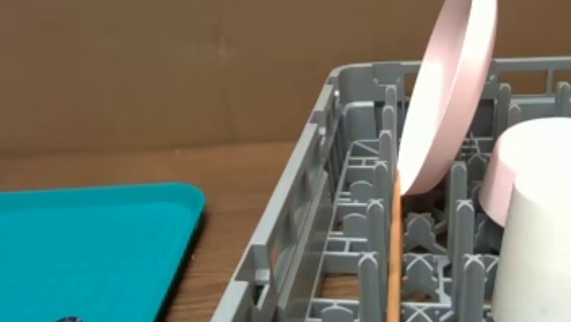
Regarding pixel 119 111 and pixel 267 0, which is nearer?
pixel 267 0

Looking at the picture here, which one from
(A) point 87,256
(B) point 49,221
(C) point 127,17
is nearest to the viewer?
(A) point 87,256

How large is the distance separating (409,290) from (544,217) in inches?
5.15

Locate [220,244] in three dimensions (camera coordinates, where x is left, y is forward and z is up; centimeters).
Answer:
(5.4, 45.9, -7.1)

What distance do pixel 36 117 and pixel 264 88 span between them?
0.288 metres

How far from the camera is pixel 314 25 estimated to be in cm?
57.8

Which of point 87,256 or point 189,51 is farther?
point 189,51

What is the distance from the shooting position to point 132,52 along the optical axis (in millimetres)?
623

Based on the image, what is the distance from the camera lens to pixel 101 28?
0.615 m

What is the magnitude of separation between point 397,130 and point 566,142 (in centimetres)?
21.2

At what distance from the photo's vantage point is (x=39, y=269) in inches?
18.11

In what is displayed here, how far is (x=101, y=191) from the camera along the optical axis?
21.51 inches

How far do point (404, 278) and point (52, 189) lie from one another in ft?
1.377

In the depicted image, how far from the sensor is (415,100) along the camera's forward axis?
1.581 ft

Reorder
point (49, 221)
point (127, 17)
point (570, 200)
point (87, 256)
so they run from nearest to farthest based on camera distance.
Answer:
point (570, 200) < point (87, 256) < point (49, 221) < point (127, 17)

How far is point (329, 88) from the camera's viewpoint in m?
0.483

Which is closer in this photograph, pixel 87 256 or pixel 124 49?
pixel 87 256

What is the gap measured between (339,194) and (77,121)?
1.212ft

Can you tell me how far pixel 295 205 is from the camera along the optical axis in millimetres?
354

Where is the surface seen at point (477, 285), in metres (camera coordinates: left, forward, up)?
(-0.095, 0.252, -0.061)

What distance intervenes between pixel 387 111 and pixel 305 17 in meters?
0.152

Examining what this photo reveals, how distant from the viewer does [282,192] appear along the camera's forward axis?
1.042ft

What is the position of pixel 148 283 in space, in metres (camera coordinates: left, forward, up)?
(0.104, 0.422, -0.095)
